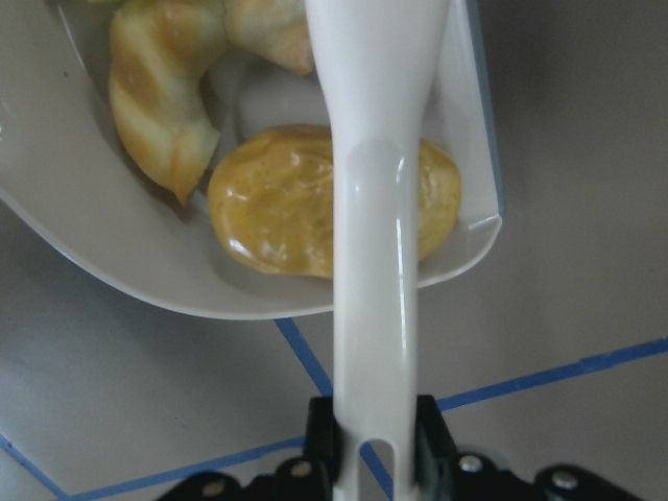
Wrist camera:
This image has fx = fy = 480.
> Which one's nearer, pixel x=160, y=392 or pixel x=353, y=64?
Pixel x=353, y=64
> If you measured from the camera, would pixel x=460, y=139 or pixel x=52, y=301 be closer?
Pixel x=460, y=139
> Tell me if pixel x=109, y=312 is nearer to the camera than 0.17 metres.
Nope
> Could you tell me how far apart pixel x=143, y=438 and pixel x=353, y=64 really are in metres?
0.293 metres
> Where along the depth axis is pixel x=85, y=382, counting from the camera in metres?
0.297 metres
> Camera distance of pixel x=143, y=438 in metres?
0.318 metres
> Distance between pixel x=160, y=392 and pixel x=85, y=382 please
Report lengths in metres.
0.048 metres
